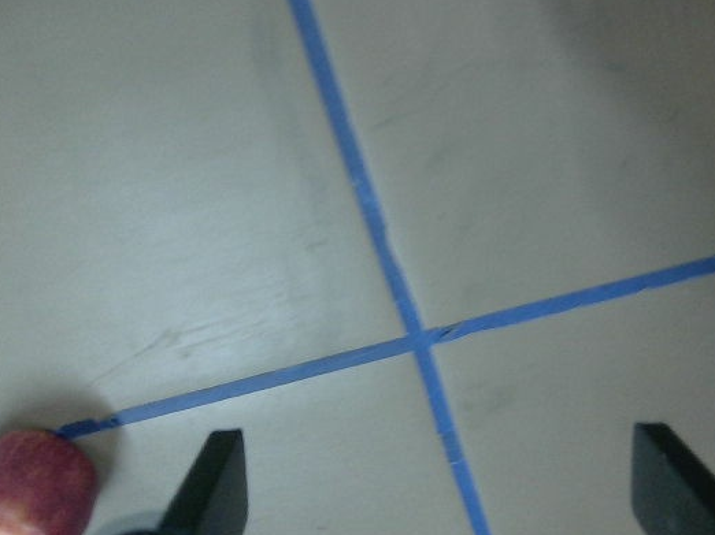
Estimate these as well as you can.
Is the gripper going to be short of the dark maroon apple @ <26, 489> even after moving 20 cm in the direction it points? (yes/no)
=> no
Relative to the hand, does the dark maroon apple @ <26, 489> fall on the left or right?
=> left
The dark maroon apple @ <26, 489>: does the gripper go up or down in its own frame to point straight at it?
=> down
